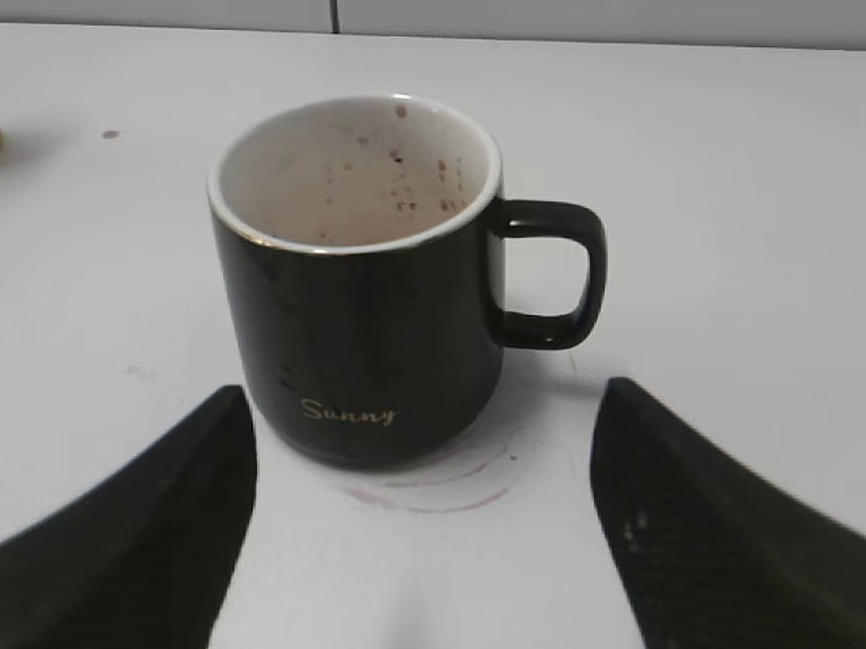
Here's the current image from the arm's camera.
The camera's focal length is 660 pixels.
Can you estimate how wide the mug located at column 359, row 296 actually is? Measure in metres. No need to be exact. 0.10 metres
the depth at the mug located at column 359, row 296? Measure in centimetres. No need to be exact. 16 centimetres
